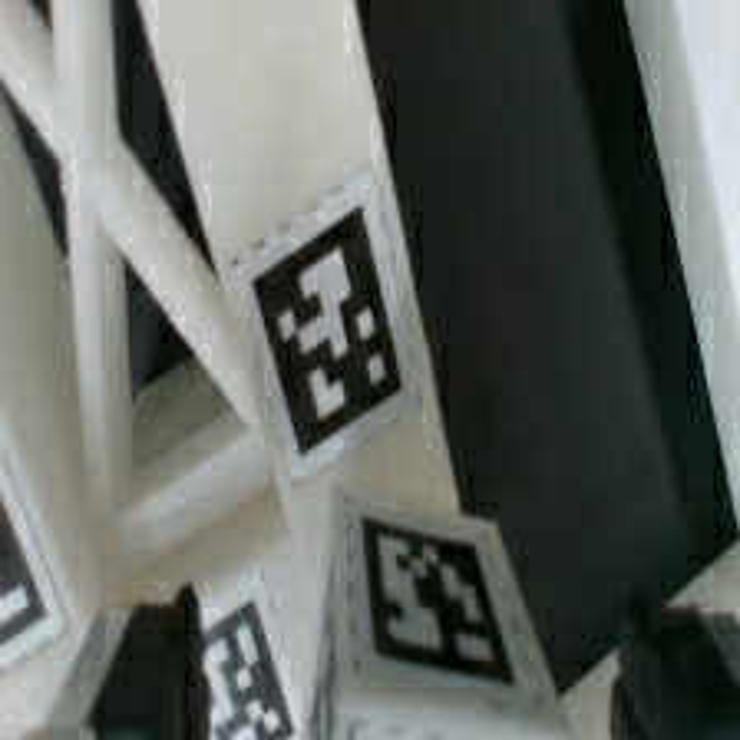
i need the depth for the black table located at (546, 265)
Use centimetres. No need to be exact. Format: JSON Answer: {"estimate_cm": 20}
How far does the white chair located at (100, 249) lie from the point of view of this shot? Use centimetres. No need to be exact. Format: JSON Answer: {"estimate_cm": 10}
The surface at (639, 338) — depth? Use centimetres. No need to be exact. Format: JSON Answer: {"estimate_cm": 20}
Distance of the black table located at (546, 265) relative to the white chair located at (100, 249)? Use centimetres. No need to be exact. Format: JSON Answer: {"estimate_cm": 15}
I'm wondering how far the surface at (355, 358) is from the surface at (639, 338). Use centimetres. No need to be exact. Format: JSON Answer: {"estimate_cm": 15}
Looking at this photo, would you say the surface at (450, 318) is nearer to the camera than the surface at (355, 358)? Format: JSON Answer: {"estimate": false}
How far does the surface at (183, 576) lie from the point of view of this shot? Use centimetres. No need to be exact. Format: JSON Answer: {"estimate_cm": 11}
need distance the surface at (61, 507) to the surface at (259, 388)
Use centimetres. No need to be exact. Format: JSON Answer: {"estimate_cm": 4}
